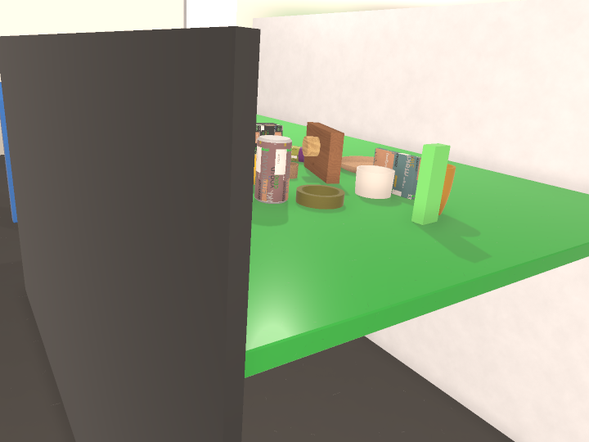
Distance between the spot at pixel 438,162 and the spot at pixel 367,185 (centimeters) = 20.0
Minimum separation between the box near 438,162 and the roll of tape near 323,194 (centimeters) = 13.7
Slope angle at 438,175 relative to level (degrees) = 90
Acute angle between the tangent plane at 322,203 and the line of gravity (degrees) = 0
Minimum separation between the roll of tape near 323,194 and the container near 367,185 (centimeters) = 6.7
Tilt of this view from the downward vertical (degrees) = 72
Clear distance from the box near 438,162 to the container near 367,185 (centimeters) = 13.1
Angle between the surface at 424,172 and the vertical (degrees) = 0
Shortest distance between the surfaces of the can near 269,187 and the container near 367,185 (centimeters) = 16.6
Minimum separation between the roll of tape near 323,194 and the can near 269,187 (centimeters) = 1.5
